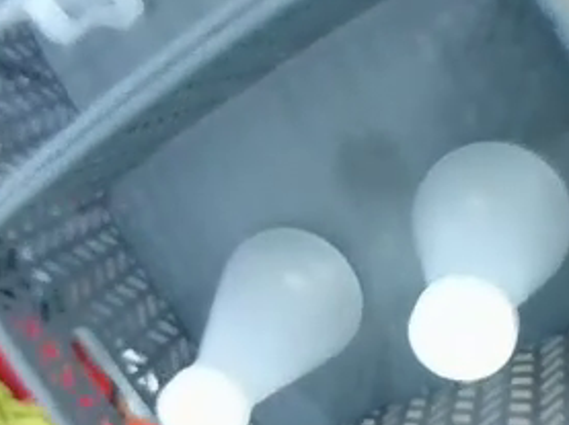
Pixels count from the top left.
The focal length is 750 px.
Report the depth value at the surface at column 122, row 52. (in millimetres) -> about 430 mm
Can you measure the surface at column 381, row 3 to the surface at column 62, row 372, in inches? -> about 10.0 in
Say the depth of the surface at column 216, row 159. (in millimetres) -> about 431 mm
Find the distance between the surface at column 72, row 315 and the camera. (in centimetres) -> about 40.8 cm
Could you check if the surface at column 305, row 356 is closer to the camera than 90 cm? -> yes
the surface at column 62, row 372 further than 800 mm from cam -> no
